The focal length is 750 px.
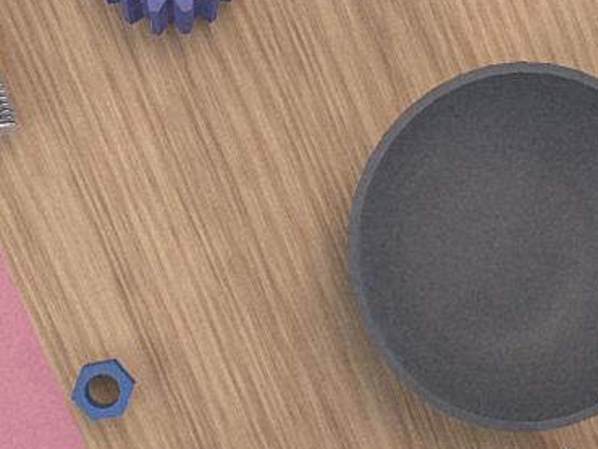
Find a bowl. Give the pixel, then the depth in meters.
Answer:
(524, 246), 0.241 meters

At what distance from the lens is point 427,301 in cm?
23.5

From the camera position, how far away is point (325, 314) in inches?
9.23

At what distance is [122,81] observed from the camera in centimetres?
22.9

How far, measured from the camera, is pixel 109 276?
0.225 meters

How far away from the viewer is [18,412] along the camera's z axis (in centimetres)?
21.9

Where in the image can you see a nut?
(94,406)
